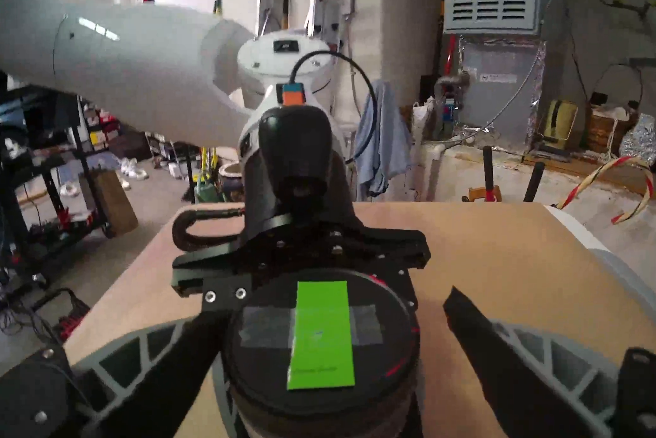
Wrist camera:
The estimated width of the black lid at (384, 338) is 6 centimeters.
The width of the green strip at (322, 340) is 2 centimeters.
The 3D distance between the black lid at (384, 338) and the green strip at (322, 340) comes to 2 centimeters.
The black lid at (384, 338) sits 10 centimeters from the camera.
